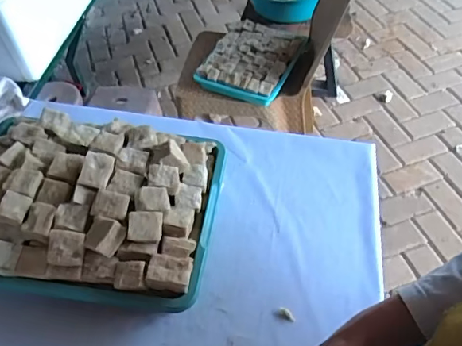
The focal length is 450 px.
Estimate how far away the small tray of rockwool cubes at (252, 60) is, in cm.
146.7
